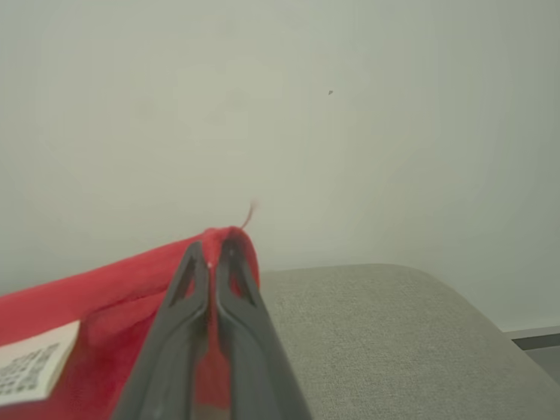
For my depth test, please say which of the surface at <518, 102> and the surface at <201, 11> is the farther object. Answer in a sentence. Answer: Seen from the camera, of the surface at <518, 102> and the surface at <201, 11> the further one is the surface at <518, 102>.
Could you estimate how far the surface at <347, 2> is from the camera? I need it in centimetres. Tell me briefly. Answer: The camera depth at the surface at <347, 2> is 51.5 centimetres.
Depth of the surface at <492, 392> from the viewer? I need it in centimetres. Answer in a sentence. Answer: In this image, the depth of the surface at <492, 392> is roughly 32.2 centimetres.
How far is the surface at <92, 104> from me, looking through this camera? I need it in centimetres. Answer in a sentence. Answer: The camera sees the surface at <92, 104> at a depth of 49.7 centimetres.
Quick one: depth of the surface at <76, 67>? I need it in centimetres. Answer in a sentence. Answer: The surface at <76, 67> lies at roughly 47.6 centimetres from the camera.
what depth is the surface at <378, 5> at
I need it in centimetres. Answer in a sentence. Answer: From where the picture was taken, the surface at <378, 5> is about 52.4 centimetres away.
